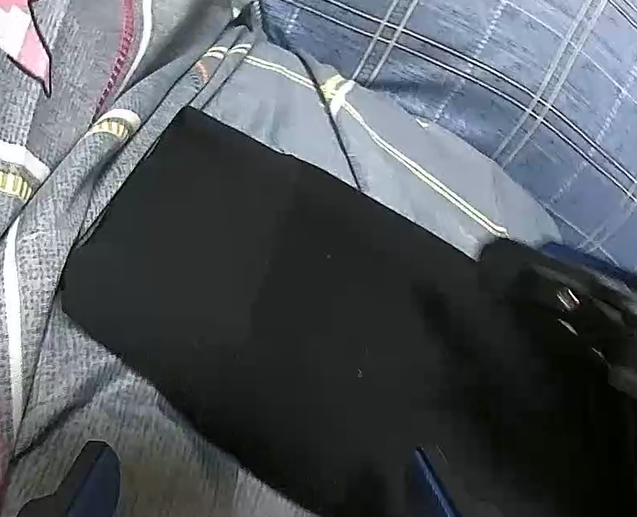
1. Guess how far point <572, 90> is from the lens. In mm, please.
436
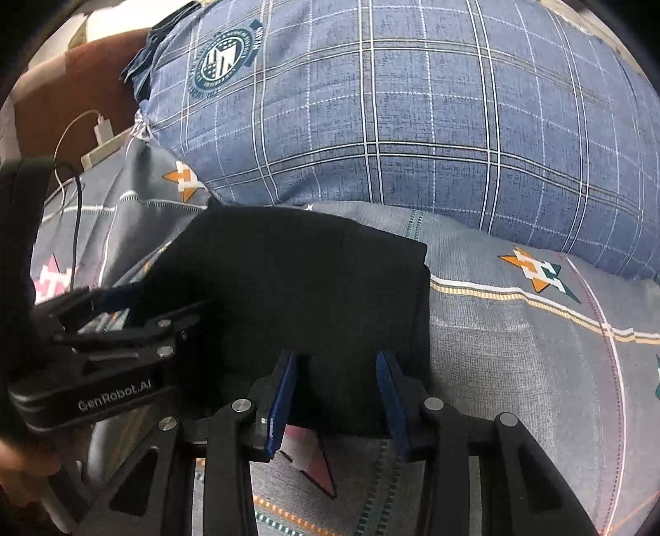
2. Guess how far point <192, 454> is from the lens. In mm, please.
60
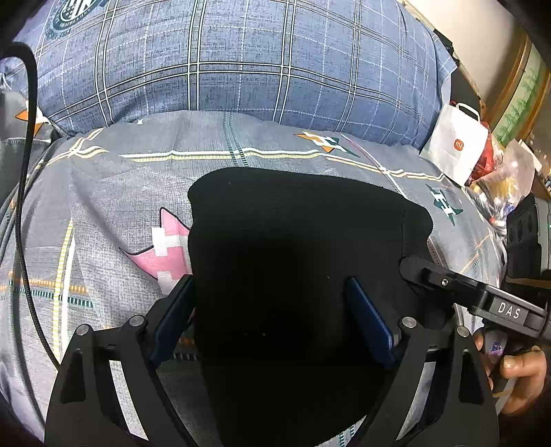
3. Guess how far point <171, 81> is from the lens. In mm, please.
248
